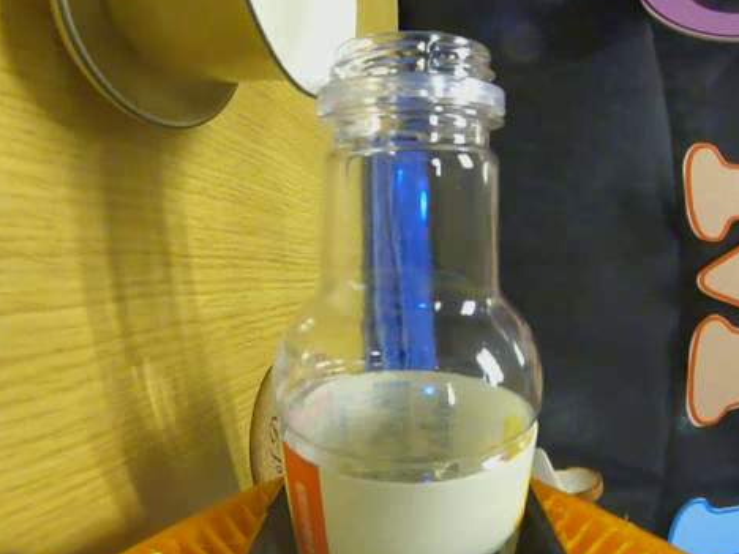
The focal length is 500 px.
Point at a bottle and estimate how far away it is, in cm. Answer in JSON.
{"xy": [405, 357], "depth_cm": 9.3}
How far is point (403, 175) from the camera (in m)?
0.095
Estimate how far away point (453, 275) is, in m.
0.098
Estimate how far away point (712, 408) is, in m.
0.516
